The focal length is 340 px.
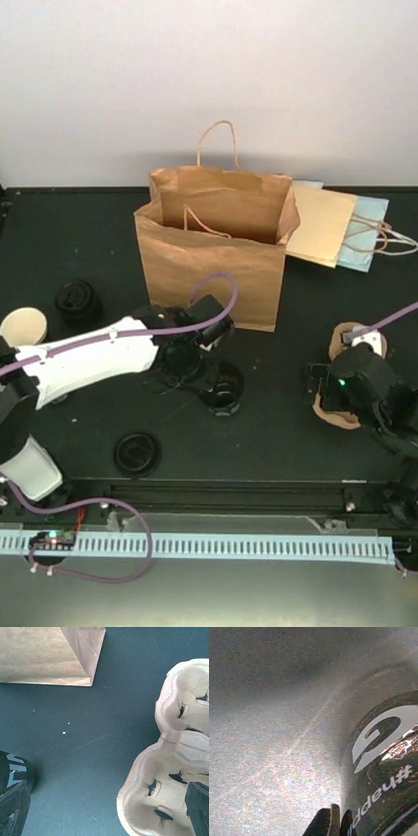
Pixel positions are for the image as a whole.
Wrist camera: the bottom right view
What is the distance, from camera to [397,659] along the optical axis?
0.143 m

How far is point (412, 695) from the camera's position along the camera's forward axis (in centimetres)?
14.7

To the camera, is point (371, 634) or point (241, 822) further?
point (241, 822)

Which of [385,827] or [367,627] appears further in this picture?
[367,627]

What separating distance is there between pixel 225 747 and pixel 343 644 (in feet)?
0.220

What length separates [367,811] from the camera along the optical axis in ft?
0.256

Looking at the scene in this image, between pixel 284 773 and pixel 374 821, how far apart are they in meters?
0.088

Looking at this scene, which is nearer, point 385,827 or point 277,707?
point 385,827

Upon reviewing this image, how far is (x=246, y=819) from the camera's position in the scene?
0.533 ft

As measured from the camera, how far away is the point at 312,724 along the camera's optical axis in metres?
0.150

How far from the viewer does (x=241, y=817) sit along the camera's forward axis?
0.531ft

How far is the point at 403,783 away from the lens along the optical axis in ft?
0.243

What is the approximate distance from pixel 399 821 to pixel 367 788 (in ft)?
0.071

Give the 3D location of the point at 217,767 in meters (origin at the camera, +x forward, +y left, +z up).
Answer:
(0.152, 0.042, -0.015)

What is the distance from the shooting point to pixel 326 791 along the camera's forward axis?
0.162m

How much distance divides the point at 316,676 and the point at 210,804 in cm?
7.5

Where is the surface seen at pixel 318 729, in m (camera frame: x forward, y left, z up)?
(0.151, -0.002, 0.001)
